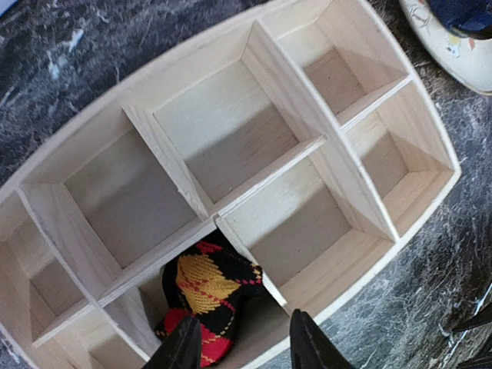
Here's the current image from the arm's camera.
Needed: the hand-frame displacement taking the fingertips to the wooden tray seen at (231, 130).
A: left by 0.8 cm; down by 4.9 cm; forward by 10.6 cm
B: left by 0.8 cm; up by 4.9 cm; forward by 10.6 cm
B
